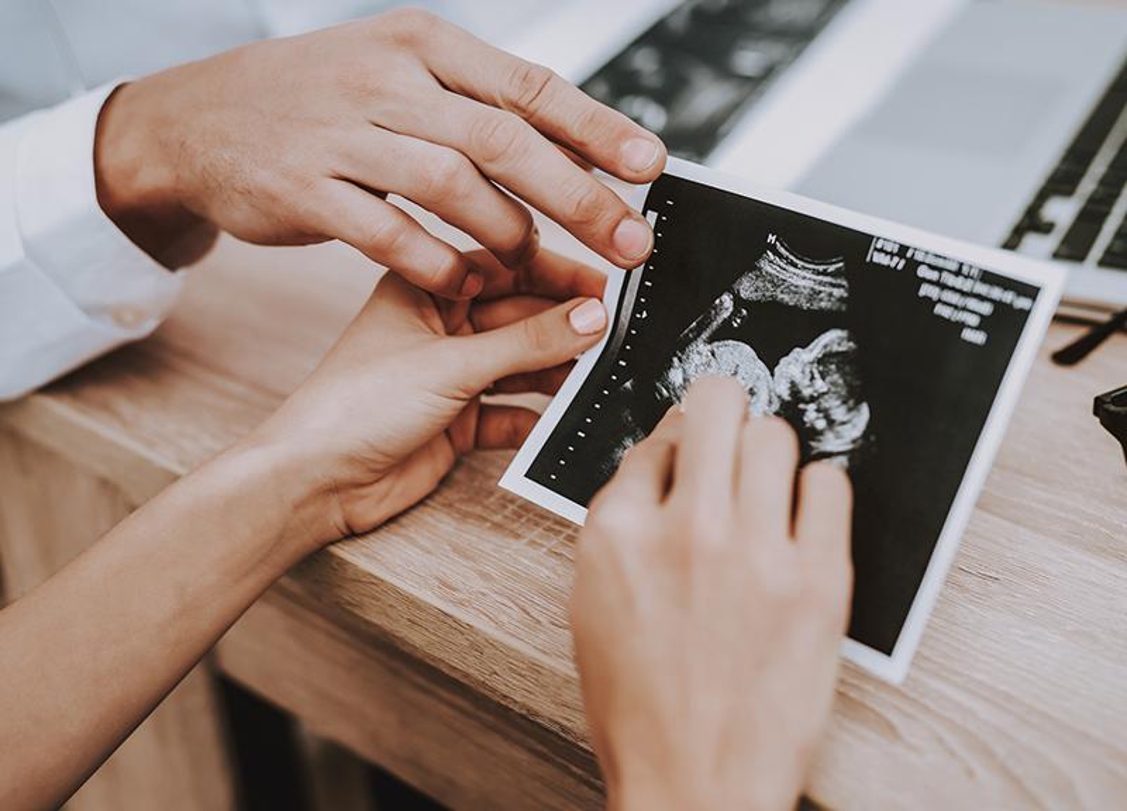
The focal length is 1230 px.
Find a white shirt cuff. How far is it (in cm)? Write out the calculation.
Position in the image: (83, 224)
Endpoints: (35, 117), (134, 337)
Size in the image = √((134 - 35)² + (337 - 117)²) = 241 px
Physical size ≈ 7.5 cm
Distance = focal length · physical size / size in the image = 1230 · 7.5 / 241 = 38.3 cm
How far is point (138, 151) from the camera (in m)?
0.379
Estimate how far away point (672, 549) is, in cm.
26.1
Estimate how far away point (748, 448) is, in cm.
26.8
